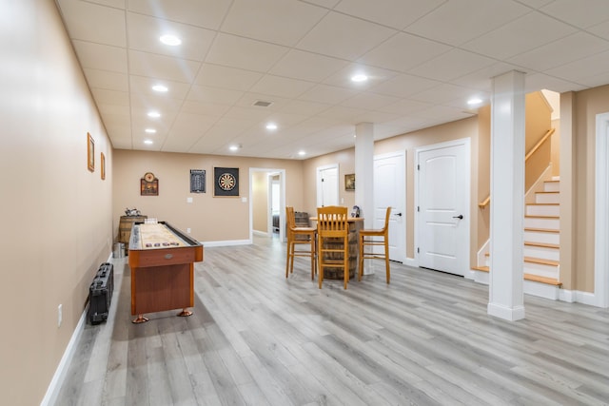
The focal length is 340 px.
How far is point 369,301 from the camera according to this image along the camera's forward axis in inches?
152

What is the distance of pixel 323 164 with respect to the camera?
349 inches

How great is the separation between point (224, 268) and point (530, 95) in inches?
218

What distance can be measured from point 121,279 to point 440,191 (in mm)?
5095

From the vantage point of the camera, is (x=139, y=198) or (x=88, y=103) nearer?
(x=88, y=103)

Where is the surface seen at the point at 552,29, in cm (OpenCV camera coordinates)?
(178, -125, 245)

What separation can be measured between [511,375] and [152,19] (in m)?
3.35

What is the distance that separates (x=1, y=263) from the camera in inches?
49.9

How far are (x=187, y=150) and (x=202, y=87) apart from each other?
4.64m

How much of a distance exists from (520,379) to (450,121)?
404 centimetres

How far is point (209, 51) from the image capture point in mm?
2787

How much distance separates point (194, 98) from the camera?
399cm

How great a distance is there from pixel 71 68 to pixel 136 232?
2.37m

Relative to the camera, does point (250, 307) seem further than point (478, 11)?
Yes

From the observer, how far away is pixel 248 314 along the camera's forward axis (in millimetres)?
3471

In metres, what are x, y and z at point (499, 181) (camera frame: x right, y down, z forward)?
(1.90, -0.21, 3.32)

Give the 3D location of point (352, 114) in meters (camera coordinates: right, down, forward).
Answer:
(0.67, -1.24, 4.78)

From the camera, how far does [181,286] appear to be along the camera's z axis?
11.3 ft

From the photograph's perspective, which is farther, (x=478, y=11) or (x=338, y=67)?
(x=338, y=67)

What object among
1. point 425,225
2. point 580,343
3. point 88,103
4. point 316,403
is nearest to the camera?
point 316,403

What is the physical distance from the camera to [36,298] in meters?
1.71

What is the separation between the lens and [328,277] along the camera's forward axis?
5.01m

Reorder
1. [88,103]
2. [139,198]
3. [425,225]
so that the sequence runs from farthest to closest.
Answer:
[139,198]
[425,225]
[88,103]
